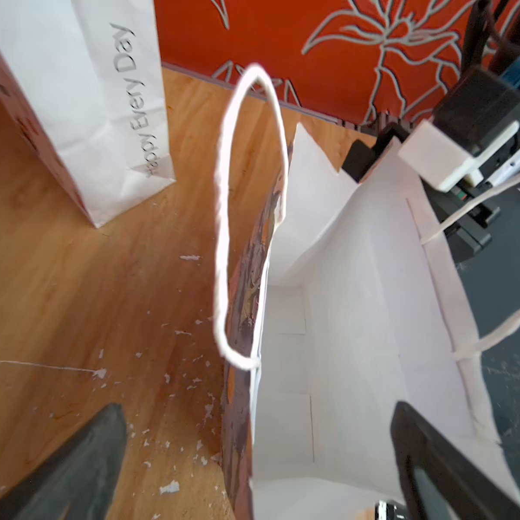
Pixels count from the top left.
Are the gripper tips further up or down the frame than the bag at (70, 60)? down
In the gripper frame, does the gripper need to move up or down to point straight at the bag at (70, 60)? up
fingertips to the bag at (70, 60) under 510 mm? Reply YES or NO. YES
